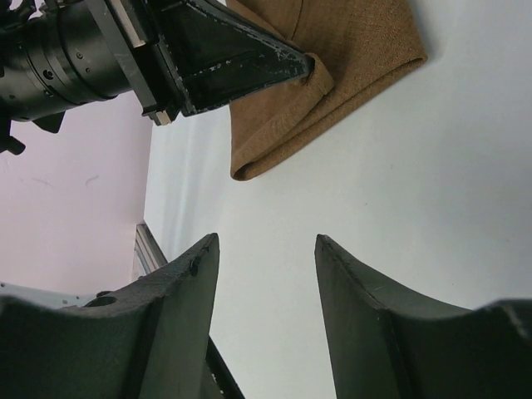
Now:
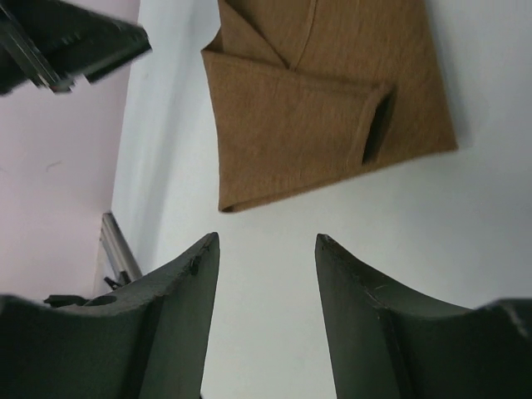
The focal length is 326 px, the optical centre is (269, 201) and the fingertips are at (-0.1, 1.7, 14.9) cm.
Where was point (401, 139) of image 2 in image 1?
[377, 56]
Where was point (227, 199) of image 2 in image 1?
[237, 162]
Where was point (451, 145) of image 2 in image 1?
[421, 54]
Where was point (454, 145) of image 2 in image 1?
[423, 54]
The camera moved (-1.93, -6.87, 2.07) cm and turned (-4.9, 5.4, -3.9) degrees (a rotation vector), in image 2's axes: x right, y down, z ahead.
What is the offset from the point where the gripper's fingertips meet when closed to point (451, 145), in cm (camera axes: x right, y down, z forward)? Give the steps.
Same point in image 1: (421, 54)
Lens distortion: small
Without the rotation = (421, 54) rotated by (4.9, -5.4, 3.9) degrees = (401, 36)
Shift in y = 36 − 145 = -109 px
Pixels from centre = 36 − 201 = -165 px
Depth = (focal length × move down − pixels from centre × move ahead) ÷ shift = (326 × (-6.87) − (-165) × 2.07) ÷ (-109) = (-2239.62 − (-341.55)) ÷ (-109) = -1898.07 ÷ (-109) = 17.4 cm
Right of the camera = (x − centre x) × depth ÷ focal length = (451 − 269) × 17.4 ÷ 326 = 9.7 cm
Down from the camera = (y − centre y) × depth ÷ focal length = (145 − 201) × 17.4 ÷ 326 = -3.0 cm
Offset = (right, down, depth) − fingertips = (9.7, -3.0, 17.4) − (-0.1, 1.7, 14.9) = (9.8, -4.7, 2.5) cm
Between the fingers? no
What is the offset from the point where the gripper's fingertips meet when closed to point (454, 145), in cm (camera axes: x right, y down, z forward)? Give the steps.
Same point in image 1: (423, 54)
Lens distortion: small
Without the rotation = (423, 54) rotated by (4.9, -5.4, 3.9) degrees = (403, 36)
Shift in y = 36 − 145 = -109 px
Pixels from centre = 36 − 201 = -165 px
Depth = (focal length × move down − pixels from centre × move ahead) ÷ shift = (326 × (-6.87) − (-165) × 2.07) ÷ (-109) = (-2239.62 − (-341.55)) ÷ (-109) = -1898.07 ÷ (-109) = 17.4 cm
Right of the camera ≈ 10.0 cm
Down from the camera ≈ -3.1 cm
Offset = (right, down, depth) − fingertips = (10.0, -3.1, 17.4) − (-0.1, 1.7, 14.9) = (10.1, -4.8, 2.5) cm
Between the fingers? no
